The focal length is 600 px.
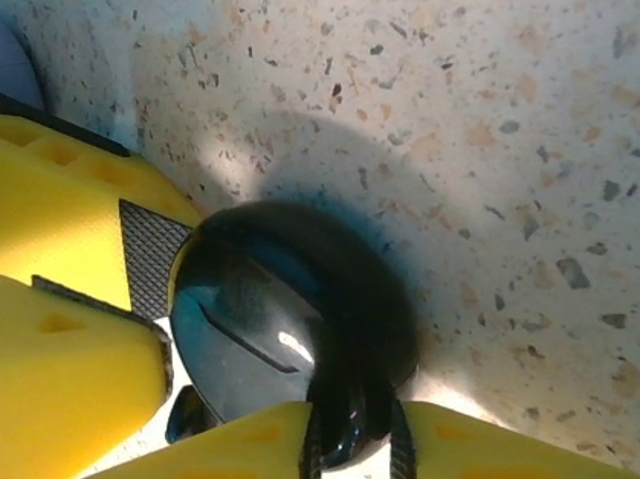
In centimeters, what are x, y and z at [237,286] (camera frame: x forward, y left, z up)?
(9.7, 1.3, -0.7)

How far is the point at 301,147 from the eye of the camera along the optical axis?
10.4cm

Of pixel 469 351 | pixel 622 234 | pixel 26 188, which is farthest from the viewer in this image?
pixel 26 188

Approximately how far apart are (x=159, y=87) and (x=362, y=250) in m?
0.062

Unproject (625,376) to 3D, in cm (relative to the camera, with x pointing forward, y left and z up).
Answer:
(7.8, -4.0, -1.8)

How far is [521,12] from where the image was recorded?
70 mm

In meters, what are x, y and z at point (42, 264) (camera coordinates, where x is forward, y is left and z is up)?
(0.126, 0.058, -0.005)

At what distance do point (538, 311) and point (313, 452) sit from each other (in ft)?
0.122

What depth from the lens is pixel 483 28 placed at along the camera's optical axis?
0.244ft

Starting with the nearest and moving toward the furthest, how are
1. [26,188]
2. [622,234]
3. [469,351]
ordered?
1. [622,234]
2. [469,351]
3. [26,188]

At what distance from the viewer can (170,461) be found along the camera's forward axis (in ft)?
0.237

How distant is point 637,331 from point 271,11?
0.241 ft

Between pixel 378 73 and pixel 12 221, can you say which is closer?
pixel 378 73

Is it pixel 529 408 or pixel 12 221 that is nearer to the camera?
pixel 529 408

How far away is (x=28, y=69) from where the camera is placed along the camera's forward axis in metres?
0.159

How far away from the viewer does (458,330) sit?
95 millimetres

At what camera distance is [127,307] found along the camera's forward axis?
0.130 meters

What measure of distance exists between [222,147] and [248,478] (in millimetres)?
69

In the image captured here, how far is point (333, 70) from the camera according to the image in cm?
9.3

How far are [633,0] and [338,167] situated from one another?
0.168ft

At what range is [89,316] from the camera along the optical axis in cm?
8.7

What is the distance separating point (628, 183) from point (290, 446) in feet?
0.169

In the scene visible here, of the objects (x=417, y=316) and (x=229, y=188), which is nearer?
(x=417, y=316)
